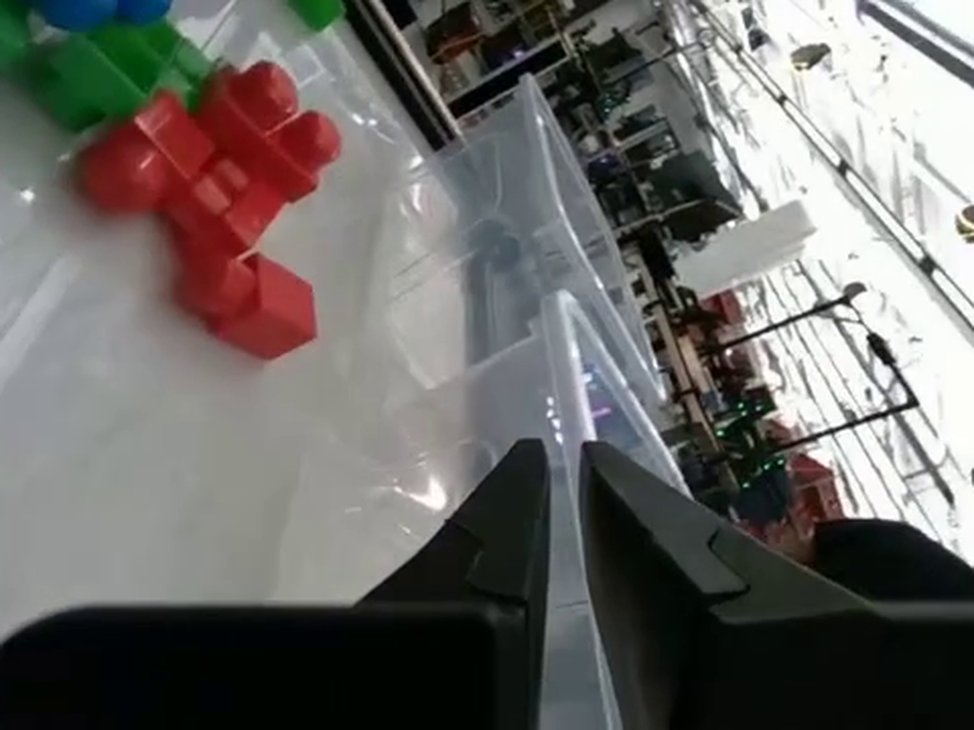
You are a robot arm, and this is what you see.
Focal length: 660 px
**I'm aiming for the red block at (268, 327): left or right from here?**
Left.

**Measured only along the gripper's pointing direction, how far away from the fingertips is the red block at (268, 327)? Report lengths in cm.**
19.3cm.

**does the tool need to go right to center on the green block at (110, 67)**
Nope.

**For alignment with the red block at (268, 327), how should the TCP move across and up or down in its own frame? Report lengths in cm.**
Left: 11.1cm, then down: 3.4cm.

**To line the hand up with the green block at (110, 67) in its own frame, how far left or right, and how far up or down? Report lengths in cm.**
Left: 15.5cm, then up: 7.5cm.

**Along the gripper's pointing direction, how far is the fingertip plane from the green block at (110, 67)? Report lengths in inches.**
7.0in.

